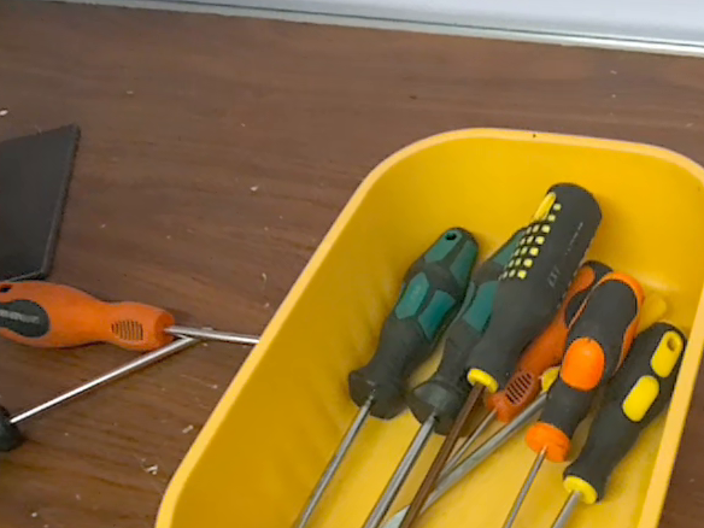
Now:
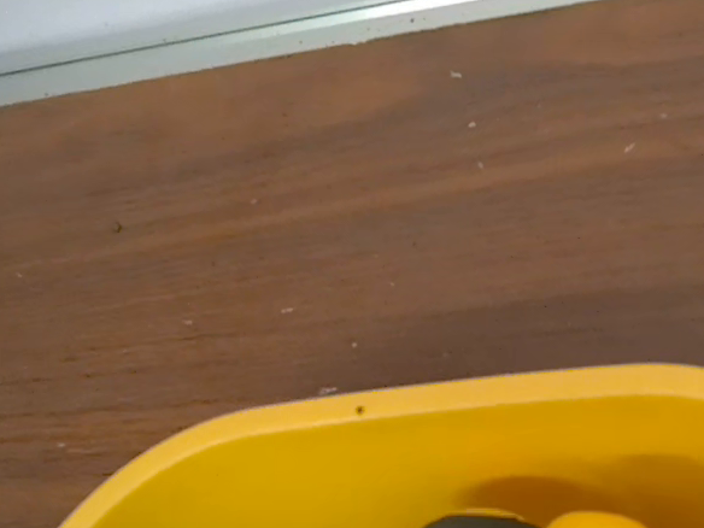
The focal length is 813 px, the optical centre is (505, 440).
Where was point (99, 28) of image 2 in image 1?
[427, 1]
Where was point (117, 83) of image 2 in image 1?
[428, 31]
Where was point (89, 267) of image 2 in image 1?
[392, 111]
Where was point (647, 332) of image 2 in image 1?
hidden
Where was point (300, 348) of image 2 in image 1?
hidden
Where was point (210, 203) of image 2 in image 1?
[465, 98]
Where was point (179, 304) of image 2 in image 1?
hidden
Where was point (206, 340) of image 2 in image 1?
hidden
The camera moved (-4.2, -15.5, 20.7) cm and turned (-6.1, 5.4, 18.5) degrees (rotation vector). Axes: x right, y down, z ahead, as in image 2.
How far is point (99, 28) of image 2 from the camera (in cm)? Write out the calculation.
Match in image 1: (427, 1)
Lens distortion: small, but non-square pixels can throw off triangulation
Depth: about 33.4 cm
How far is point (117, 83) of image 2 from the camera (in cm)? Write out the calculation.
Match in image 1: (428, 31)
Lens distortion: small, but non-square pixels can throw off triangulation
Depth: about 32.9 cm
